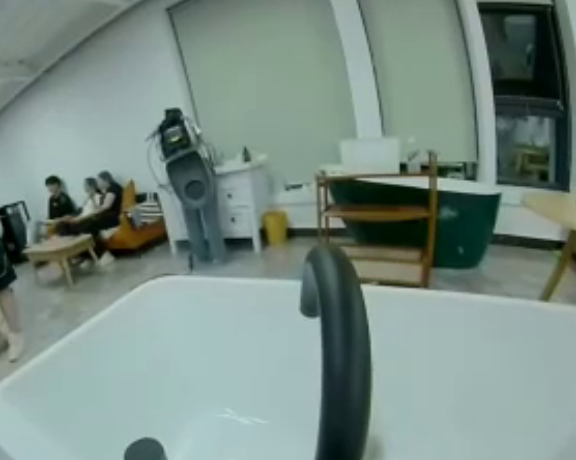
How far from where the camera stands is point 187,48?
10.228ft

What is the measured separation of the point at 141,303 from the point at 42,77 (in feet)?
14.293

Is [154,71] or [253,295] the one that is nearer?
[253,295]

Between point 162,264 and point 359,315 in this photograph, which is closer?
point 359,315

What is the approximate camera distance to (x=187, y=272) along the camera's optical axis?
2573mm

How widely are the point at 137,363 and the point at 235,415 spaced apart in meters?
0.375

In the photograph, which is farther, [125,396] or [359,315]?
[125,396]

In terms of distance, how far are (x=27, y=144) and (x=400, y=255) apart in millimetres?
4943

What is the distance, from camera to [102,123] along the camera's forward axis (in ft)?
11.152

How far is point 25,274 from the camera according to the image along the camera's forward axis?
118.68 inches

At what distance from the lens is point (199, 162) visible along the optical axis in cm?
240.1

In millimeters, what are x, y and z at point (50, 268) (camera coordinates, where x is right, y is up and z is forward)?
(-2845, -351, 3100)

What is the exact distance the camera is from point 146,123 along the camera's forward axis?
10.879 ft

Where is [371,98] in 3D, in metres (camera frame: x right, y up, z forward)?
(0.730, 1.079, 2.819)

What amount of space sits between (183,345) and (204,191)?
1.698 meters

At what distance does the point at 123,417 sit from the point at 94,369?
16.5 centimetres

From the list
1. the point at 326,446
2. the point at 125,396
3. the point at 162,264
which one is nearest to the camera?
the point at 326,446

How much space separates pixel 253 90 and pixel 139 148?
141.6cm

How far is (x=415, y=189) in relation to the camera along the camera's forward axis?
218.1cm

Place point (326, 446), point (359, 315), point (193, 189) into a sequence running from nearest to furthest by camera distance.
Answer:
point (326, 446), point (359, 315), point (193, 189)

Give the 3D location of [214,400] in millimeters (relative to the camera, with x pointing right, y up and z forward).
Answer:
(-207, -557, 924)

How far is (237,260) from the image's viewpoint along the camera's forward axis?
2.741m

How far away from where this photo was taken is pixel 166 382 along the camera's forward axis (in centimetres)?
84.7
